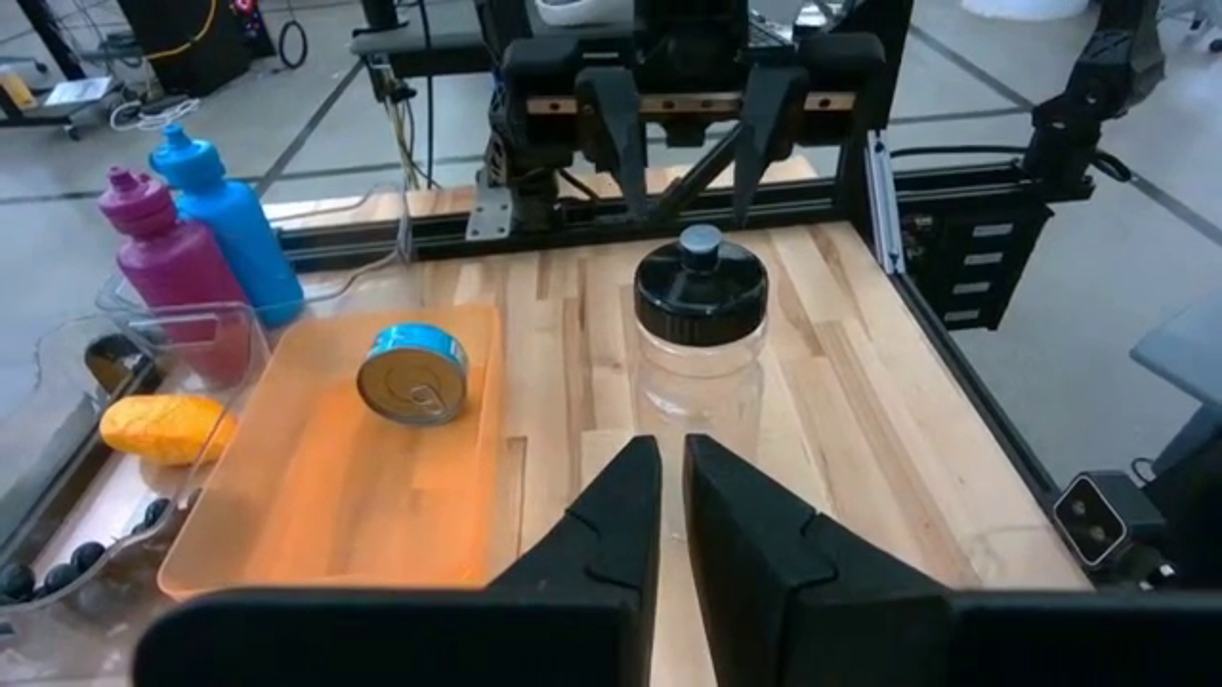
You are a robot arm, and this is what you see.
Q: how wide the small can is? Round it.
A: 8 cm, roughly.
Q: Estimate the distance from the camera to the small can. Round it.
A: I'd estimate 48 cm.
